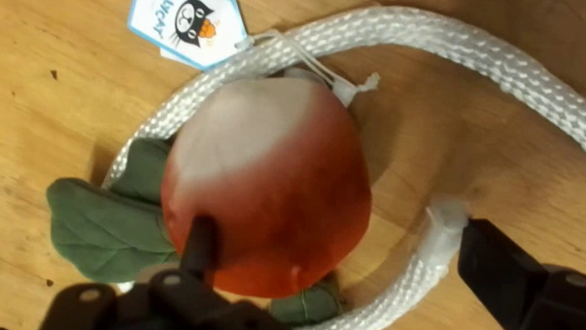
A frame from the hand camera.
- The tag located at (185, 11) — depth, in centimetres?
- 18.6 centimetres.
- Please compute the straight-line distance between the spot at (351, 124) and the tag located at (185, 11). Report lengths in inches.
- 3.2 inches.
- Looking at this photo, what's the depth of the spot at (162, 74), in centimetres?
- 20.2 centimetres.
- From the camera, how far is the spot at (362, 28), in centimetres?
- 17.5 centimetres.
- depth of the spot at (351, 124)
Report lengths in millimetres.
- 176 millimetres.
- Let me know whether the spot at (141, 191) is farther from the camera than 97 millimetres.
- Yes.
